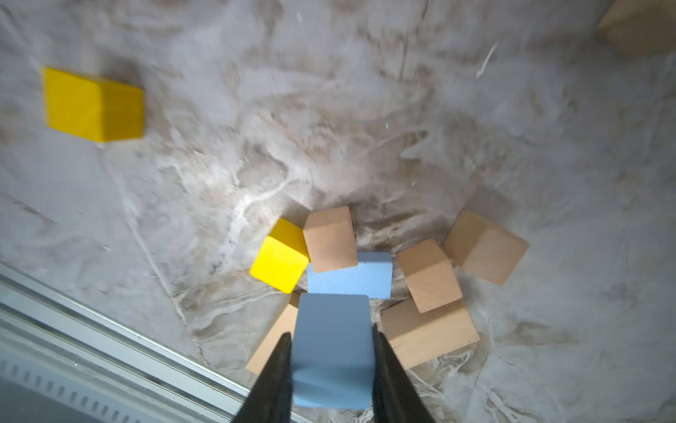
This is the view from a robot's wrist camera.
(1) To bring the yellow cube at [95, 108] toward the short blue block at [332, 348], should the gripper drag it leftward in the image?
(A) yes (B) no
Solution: (B) no
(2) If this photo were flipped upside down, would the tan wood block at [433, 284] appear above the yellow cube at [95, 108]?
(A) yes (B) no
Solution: (A) yes
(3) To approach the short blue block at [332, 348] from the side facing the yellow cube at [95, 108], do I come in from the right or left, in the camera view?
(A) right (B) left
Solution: (B) left
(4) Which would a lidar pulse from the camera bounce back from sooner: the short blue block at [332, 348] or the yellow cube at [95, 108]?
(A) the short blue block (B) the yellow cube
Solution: (A) the short blue block
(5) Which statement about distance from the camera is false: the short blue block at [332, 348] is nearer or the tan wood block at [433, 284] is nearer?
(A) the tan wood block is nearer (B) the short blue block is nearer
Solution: (A) the tan wood block is nearer
